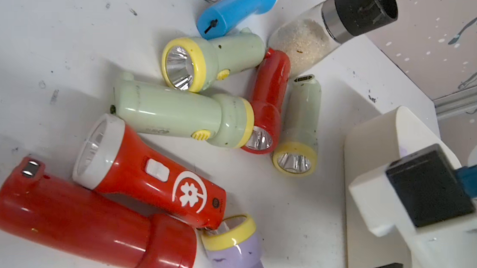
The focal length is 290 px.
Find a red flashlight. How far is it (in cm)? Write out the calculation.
Position in the image: (44, 209)
Opposite edges: (1, 187), (191, 267)
Size in pixels = √((191 - 1)² + (267 - 187)²) = 206 px
Actual size ≈ 11.9 cm
Distance from the camera = focal length × actual size / size in pixels = 290 × 11.9 / 206 = 16.8 cm
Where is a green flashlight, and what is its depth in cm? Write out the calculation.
Position in the image: (158, 110)
Opposite edges: (177, 136), (187, 91)
Size in pixels = √((187 - 177)² + (136 - 91)²) = 46 px
Actual size ≈ 3.5 cm
Distance from the camera = focal length × actual size / size in pixels = 290 × 3.5 / 46 = 22.1 cm
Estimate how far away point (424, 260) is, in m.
0.141
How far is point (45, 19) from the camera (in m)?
0.217
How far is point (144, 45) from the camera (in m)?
0.263
